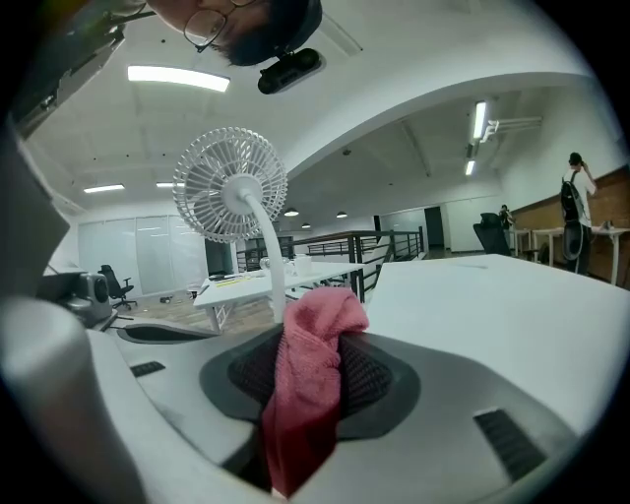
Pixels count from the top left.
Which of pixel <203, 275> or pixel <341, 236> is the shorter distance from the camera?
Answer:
Pixel <341, 236>
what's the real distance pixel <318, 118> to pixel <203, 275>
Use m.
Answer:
5.05 metres
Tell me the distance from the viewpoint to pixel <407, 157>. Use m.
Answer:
3.66 metres
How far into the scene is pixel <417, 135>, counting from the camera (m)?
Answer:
2.67 metres
